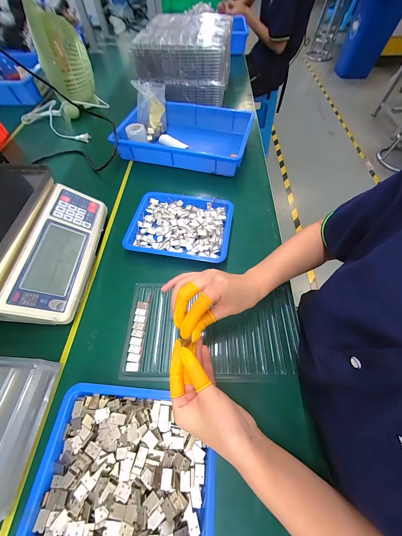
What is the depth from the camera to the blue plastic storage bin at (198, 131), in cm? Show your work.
Opposite edges: (117, 128), (245, 148)
True size across the view ≈ 39.0 cm
Size in the image = √((245 − 117)² + (148 − 128)²) = 130 px
Focal length ≈ 200 px
Depth = focal length × true size ÷ size in the image = 200 × 39.0 ÷ 130 = 60.0 cm
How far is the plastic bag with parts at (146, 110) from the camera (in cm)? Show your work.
Opposite edges: (147, 82), (149, 141)
True size across the view ≈ 17.8 cm
Size in the image = √((149 − 147)² + (141 − 82)²) = 59 px
Depth = focal length × true size ÷ size in the image = 200 × 17.8 ÷ 59 = 60.3 cm
